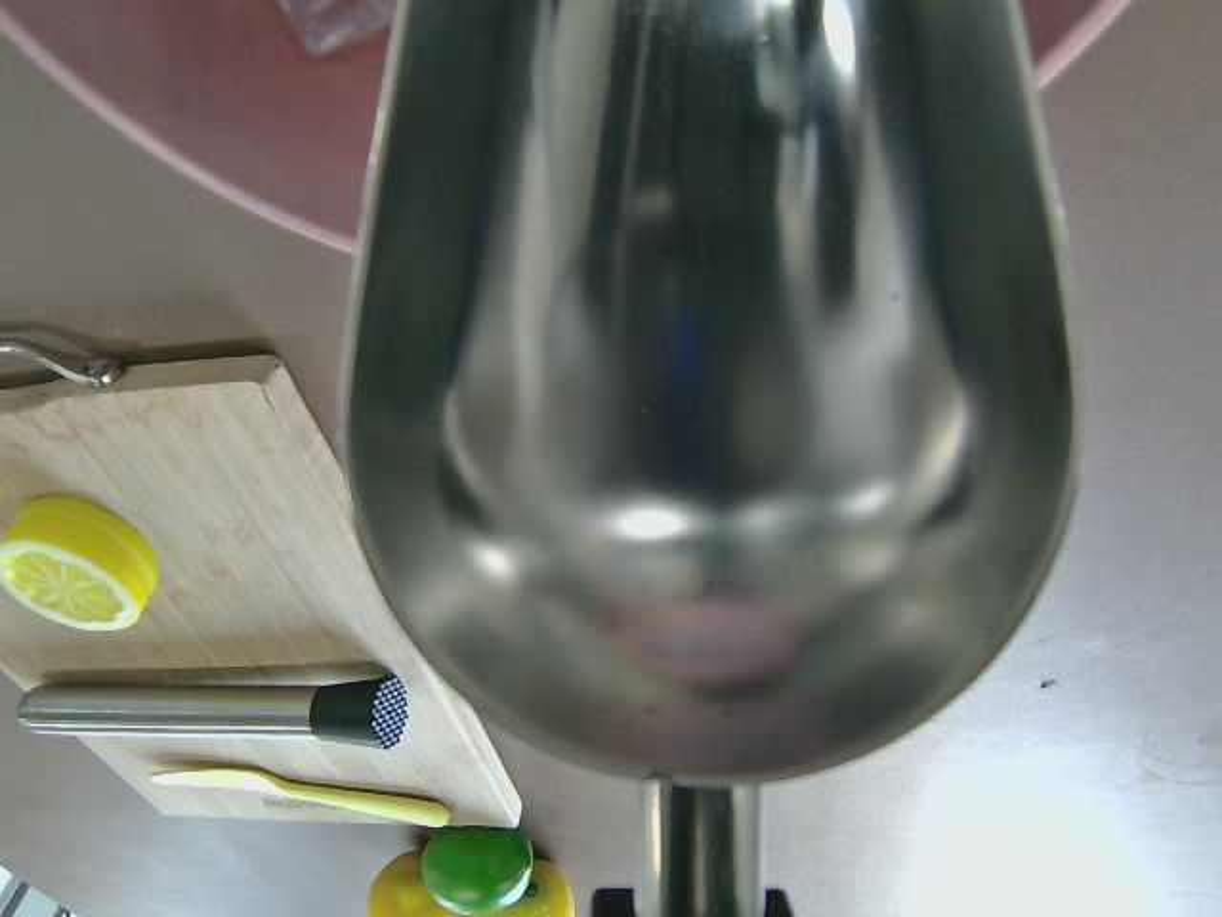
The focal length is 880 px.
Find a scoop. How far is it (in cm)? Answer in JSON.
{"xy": [711, 444], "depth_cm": 12.6}
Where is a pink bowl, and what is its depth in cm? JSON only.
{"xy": [210, 81], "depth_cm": 16.3}
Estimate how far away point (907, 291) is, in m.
0.126
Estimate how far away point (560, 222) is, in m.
0.128
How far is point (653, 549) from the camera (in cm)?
12.7
